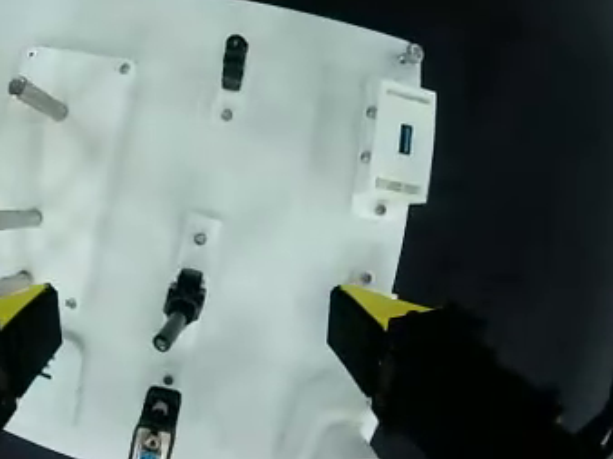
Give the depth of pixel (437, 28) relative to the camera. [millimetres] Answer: 188 mm
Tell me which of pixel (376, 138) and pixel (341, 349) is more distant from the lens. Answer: Pixel (376, 138)
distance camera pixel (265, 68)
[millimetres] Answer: 163 mm
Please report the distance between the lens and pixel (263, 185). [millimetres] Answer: 166 mm
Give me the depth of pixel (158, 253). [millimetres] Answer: 158 mm
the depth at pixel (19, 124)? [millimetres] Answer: 136 mm
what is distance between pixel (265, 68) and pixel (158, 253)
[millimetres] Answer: 97 mm
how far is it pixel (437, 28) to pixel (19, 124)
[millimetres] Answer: 227 mm
